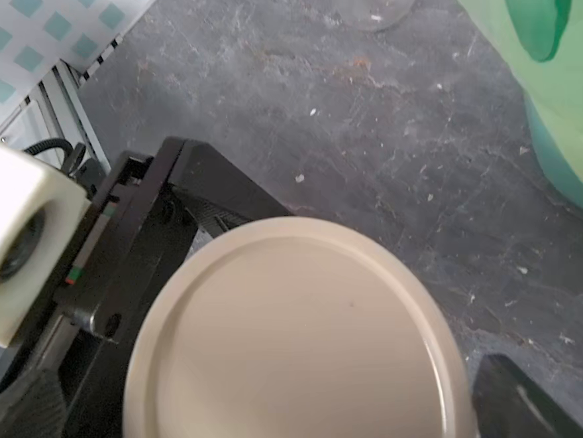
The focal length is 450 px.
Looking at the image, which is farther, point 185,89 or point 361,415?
point 185,89

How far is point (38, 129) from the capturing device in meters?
0.575

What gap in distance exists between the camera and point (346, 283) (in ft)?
0.390

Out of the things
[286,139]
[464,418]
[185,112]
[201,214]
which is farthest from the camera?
[185,112]

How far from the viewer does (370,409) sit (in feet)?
0.368

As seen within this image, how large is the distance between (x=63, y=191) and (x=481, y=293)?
27.5 centimetres

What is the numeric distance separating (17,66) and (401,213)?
0.558 metres

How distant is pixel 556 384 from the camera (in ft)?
0.920

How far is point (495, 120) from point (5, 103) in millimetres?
631

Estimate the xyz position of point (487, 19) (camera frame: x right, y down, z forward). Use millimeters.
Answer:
(76, -73, 172)

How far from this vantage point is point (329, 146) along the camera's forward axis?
1.253ft

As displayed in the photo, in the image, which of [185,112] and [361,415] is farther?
[185,112]

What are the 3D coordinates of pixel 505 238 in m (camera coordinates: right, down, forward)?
(0.140, 0.009, 0.309)

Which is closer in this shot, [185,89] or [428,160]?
[428,160]

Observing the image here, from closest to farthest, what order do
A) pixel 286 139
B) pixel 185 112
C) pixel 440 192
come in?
pixel 440 192, pixel 286 139, pixel 185 112

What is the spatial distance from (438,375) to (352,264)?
0.030 m

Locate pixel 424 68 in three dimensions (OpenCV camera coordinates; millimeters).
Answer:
(109, -118, 364)

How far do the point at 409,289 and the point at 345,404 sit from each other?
0.029 m

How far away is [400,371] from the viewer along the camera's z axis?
113 millimetres

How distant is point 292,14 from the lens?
44.2 centimetres

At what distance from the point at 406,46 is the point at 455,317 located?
208 millimetres

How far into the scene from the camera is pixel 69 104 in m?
0.563

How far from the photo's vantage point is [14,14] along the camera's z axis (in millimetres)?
531
